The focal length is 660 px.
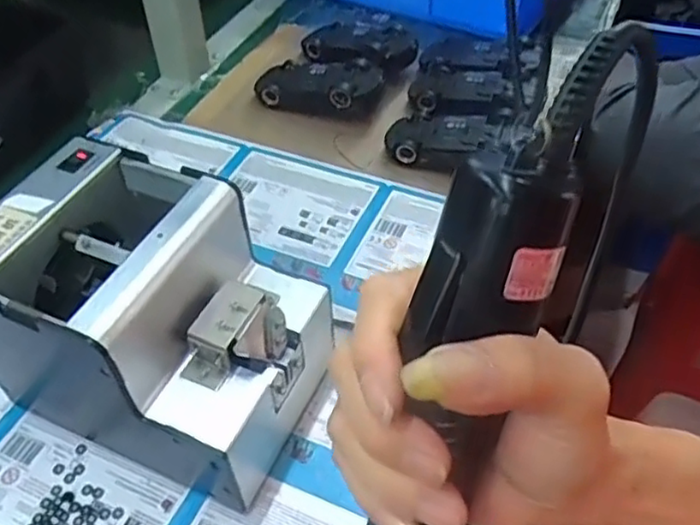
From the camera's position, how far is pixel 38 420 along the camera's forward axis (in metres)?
0.446

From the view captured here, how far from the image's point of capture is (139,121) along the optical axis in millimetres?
687

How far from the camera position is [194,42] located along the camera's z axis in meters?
0.720

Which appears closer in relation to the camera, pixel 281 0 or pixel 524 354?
pixel 524 354

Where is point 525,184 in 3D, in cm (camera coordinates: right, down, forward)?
(4.8, -2.1, 18.2)

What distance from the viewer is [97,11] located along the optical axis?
117.8 cm

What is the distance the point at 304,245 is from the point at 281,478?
20.5 cm

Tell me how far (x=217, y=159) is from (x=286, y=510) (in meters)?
0.364

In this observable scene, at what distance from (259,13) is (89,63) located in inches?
19.93

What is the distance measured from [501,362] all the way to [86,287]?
31.6cm

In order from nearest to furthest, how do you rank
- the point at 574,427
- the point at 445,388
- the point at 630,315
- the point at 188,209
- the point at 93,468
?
1. the point at 445,388
2. the point at 574,427
3. the point at 188,209
4. the point at 93,468
5. the point at 630,315

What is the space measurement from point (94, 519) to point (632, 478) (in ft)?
1.017

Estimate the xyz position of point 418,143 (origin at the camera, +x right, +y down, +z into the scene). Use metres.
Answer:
(0.064, -0.110, 0.614)

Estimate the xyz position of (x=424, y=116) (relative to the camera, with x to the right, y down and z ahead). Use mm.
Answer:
(75, -147, 663)

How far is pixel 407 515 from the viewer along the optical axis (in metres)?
0.220

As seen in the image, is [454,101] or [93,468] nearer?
[93,468]

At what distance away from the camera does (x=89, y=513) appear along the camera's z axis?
405mm

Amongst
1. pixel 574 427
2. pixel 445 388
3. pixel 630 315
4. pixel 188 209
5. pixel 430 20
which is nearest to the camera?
pixel 445 388

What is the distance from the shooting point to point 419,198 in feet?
1.968

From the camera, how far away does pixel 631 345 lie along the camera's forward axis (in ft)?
4.525

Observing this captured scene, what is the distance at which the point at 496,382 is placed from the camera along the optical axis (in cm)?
18.3

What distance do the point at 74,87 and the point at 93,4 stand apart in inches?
23.78
